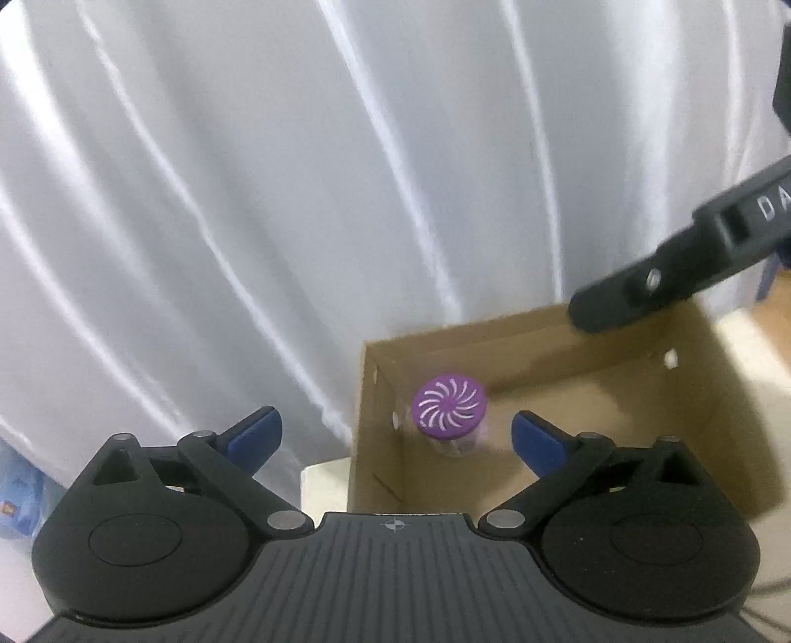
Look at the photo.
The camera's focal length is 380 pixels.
From the look of it, the purple-lidded jar located at (449,408) is 310 millimetres from the camera.
The depth of the pale worktop located at (324,482) is 354 millimetres.
The span of the purple-lidded jar located at (449,408) from edge to edge is 62 millimetres.
Taking depth into account, the pale worktop located at (324,482) and the purple-lidded jar located at (449,408) are 155 millimetres apart.
